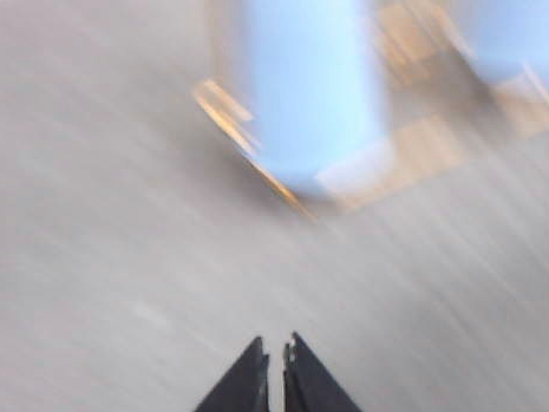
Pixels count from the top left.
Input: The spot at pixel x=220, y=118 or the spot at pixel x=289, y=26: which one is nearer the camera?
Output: spot at pixel x=289, y=26
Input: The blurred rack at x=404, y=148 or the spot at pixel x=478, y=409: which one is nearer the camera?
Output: spot at pixel x=478, y=409
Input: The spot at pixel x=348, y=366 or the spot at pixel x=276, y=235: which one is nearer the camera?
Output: spot at pixel x=348, y=366
